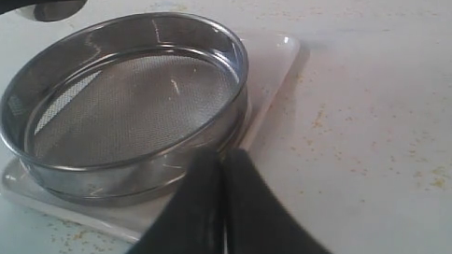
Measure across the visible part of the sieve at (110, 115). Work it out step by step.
Real size: about 19.6 cm
Endpoints: (27, 171), (233, 34)
Size in pixels = sqrt((233 - 27)^2 + (171 - 34)^2) = 247 px
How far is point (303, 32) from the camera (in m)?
0.49
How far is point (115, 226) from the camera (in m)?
0.32
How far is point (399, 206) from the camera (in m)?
0.30
